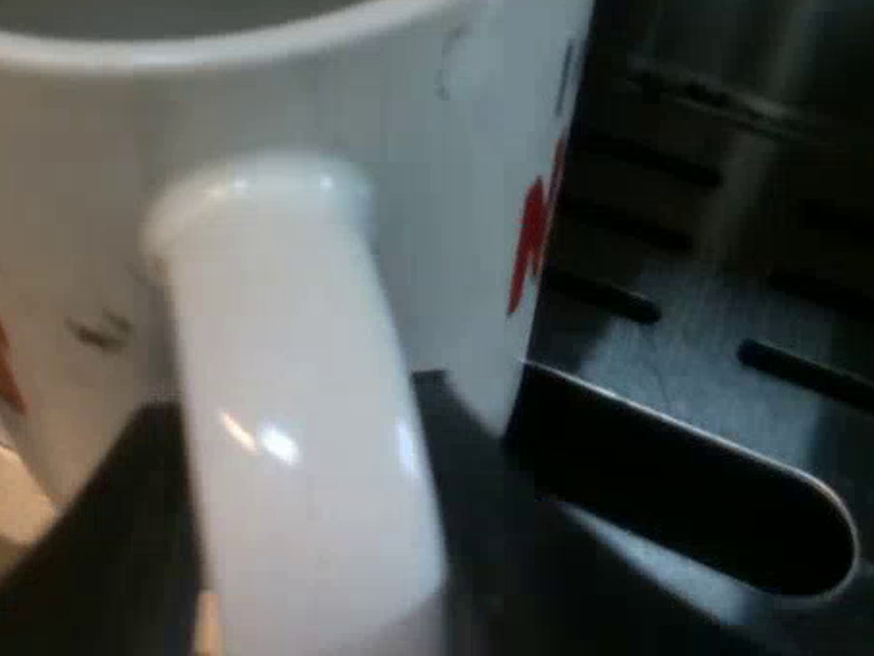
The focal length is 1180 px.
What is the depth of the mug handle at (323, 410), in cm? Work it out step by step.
Actual size ≈ 1.7 cm
Edge pixels: (186, 436), (414, 393)
Apparent size = √((414 − 186)² + (436 − 393)²) = 232 px
Depth = focal length × actual size ÷ apparent size = 1180 × 1.7 ÷ 232 = 8.6 cm
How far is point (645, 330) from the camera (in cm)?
18.8
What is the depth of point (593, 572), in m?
0.076
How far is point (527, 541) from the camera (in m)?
0.079
